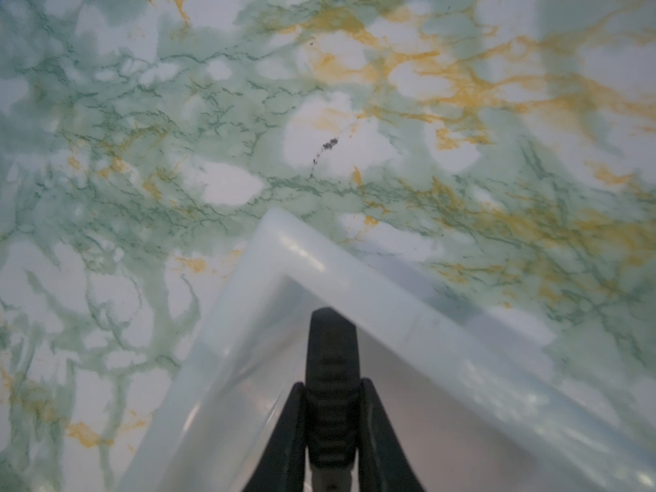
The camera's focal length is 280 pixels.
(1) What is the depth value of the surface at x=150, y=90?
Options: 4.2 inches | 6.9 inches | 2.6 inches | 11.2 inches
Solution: 6.9 inches
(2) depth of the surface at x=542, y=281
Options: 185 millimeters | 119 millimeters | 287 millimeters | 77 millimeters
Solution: 119 millimeters
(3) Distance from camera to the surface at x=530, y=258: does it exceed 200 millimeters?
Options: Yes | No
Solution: No
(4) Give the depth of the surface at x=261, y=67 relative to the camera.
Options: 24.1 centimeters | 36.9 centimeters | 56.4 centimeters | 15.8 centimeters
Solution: 15.8 centimeters
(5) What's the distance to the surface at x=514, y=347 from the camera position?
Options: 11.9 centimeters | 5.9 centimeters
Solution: 11.9 centimeters
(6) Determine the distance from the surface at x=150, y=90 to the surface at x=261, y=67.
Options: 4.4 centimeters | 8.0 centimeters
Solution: 8.0 centimeters
